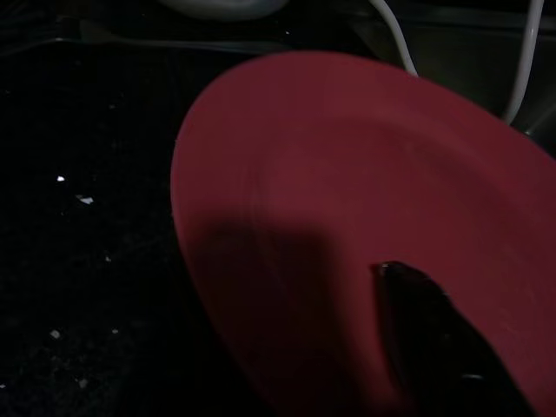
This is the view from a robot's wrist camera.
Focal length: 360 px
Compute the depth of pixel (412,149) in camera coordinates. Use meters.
0.177
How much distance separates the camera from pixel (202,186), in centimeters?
9.8
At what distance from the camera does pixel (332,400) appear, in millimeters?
83
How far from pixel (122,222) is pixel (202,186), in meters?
0.051
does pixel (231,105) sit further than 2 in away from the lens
Yes.
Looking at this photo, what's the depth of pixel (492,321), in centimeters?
12.2
